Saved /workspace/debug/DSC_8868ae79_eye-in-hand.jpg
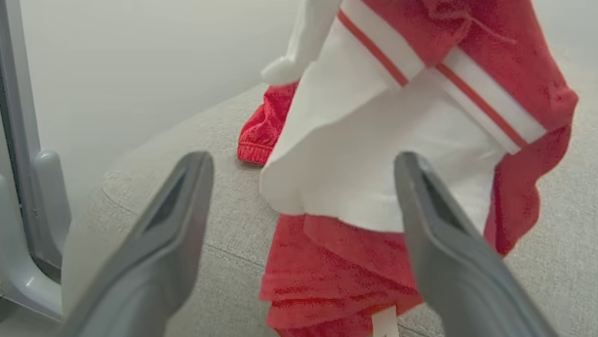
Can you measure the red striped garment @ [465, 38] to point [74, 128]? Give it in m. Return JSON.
{"answer_m": 0.676}
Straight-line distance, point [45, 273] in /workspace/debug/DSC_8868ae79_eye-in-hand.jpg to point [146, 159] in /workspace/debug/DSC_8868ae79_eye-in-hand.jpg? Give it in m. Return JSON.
{"answer_m": 0.367}
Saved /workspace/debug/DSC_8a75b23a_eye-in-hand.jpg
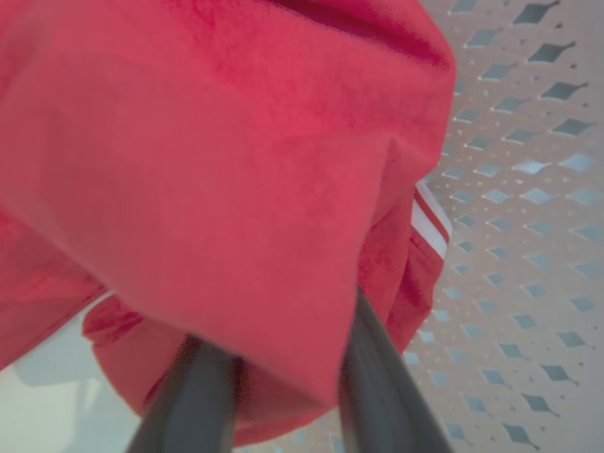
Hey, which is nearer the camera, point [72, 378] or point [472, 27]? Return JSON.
{"answer": "point [472, 27]"}
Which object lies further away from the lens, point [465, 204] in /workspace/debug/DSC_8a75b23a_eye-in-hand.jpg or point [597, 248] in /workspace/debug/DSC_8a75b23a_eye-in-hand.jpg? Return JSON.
{"answer": "point [465, 204] in /workspace/debug/DSC_8a75b23a_eye-in-hand.jpg"}
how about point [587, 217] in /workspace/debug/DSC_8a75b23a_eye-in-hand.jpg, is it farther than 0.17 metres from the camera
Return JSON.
{"answer": false}
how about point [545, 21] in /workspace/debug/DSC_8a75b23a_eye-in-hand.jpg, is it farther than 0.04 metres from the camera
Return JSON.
{"answer": true}
